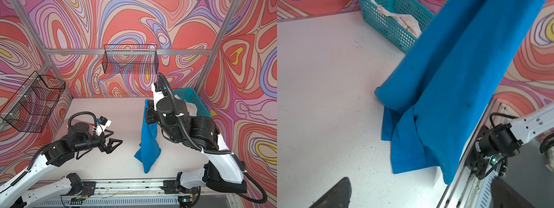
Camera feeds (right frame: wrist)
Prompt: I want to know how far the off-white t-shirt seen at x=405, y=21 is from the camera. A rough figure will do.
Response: approximately 66 centimetres

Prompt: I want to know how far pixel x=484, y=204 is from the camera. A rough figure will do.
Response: approximately 41 centimetres

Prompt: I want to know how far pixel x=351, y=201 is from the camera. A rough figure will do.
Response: approximately 31 centimetres

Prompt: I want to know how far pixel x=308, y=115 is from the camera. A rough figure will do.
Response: approximately 37 centimetres

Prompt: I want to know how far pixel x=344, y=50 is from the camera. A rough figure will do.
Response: approximately 51 centimetres

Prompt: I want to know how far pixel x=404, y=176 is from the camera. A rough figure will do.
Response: approximately 37 centimetres

